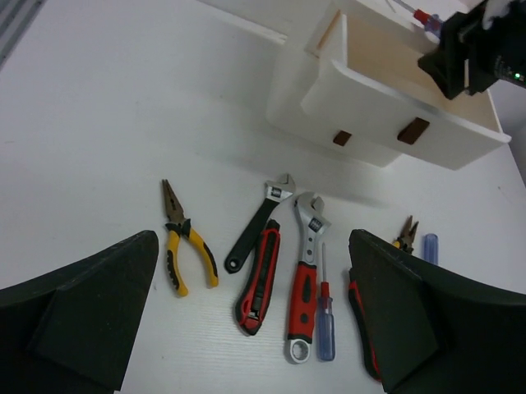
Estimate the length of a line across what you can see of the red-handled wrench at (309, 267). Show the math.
Real size ≈ 25.1 cm
Edges: (304, 362), (313, 193)
Size in pixels = √((313 - 304)² + (362 - 193)²) = 169 px
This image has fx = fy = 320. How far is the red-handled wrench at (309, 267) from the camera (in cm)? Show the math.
Depth = focal length × real size / size in pixels = 320 × 25.1 / 169 = 47.5 cm
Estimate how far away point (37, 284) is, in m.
0.087
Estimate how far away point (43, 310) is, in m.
0.074
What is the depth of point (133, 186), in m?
0.431
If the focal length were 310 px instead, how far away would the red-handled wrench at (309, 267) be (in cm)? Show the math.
Depth = focal length × real size / size in pixels = 310 × 25.1 / 169 = 46.0 cm
